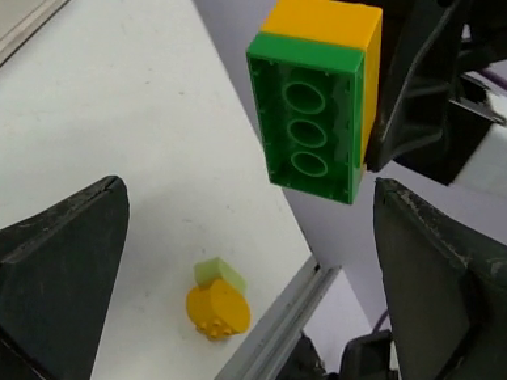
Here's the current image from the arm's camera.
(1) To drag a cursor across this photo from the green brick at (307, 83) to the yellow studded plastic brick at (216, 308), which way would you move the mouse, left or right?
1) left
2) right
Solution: 1
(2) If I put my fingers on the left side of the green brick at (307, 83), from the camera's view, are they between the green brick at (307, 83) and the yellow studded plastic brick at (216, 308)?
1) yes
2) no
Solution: 1
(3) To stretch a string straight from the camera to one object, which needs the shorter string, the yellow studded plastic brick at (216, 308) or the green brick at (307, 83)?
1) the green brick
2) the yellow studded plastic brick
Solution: 1
